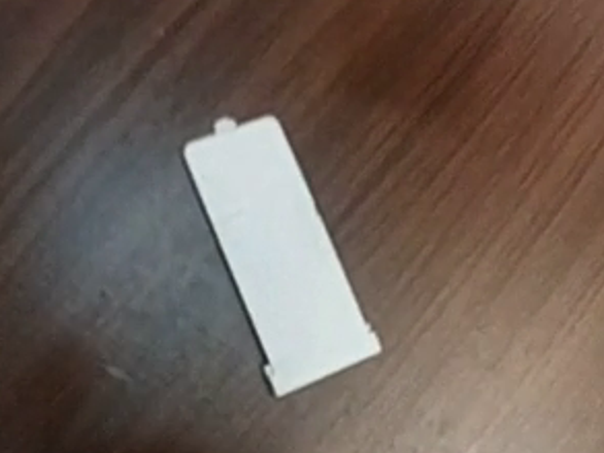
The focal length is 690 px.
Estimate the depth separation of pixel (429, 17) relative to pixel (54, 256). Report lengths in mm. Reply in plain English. Subtracting the depth of pixel (54, 256) from that of pixel (429, 17) gives 36 millimetres.
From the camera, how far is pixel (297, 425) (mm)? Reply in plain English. Looking through the camera, pixel (297, 425) is about 153 millimetres away.
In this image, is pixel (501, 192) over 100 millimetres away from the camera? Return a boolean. true
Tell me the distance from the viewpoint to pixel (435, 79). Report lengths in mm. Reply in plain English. Pixel (435, 79) has a depth from the camera of 181 millimetres.
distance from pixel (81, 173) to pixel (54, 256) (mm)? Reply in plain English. The real-world distance between pixel (81, 173) and pixel (54, 256) is approximately 20 millimetres.
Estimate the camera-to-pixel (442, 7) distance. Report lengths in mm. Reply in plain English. From the viewpoint of this photo, pixel (442, 7) is 188 millimetres away.
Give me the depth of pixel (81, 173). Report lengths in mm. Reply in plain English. Measured from the camera, pixel (81, 173) is 156 millimetres away.
